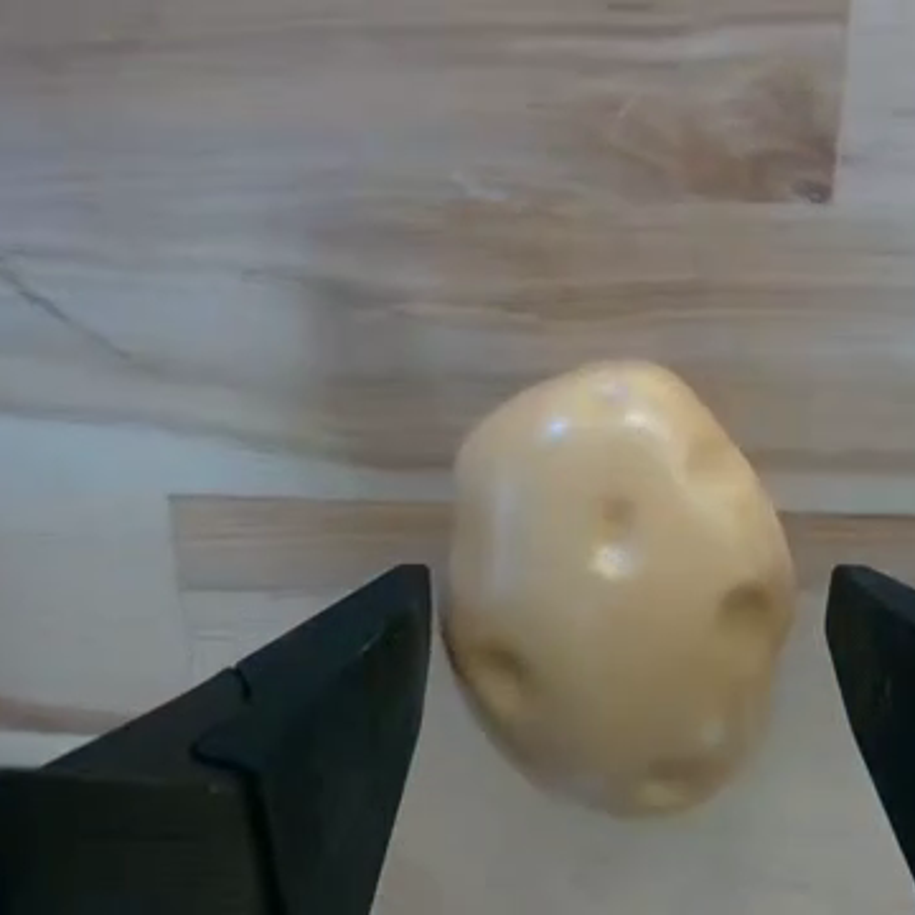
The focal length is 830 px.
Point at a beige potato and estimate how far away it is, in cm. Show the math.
Pixel: (621, 562)
Edge pixels: (599, 808), (639, 365)
Apparent size = sqrt((639 - 599)**2 + (808 - 365)**2) = 445 px
True size ~ 6.0 cm
Depth = focal length * true size / apparent size = 830 * 6.0 / 445 = 11.2 cm
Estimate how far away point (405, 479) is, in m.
0.124
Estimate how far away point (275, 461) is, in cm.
12.5
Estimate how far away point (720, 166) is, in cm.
11.0
